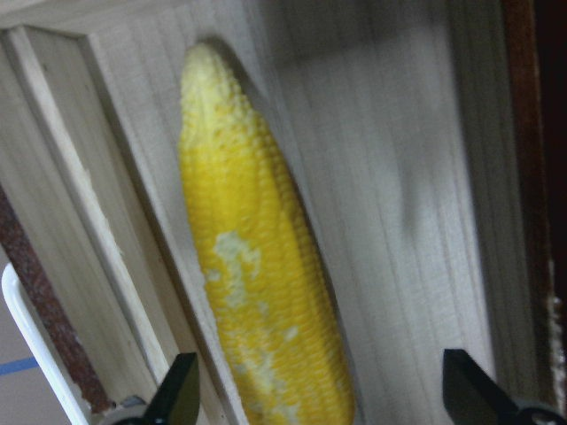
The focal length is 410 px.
Input: Check: the surface at <282, 172> nearer than 30 cm to camera?
A) Yes B) No
Output: A)
Input: How far back from the lens is the surface at <106, 309>?
A) 27 cm B) 15 cm C) 9 cm D) 5 cm
Output: B)
Input: How far does the camera sit from the surface at <444, 59>?
A) 18 cm B) 72 cm C) 146 cm D) 36 cm
Output: A)
Input: What's the distance to the surface at <50, 19> from the camera position?
A) 14 cm B) 7 cm
Output: A)
Input: is the surface at <239, 46> nearer to camera compared to the surface at <89, 332>
A) No B) Yes
Output: A)
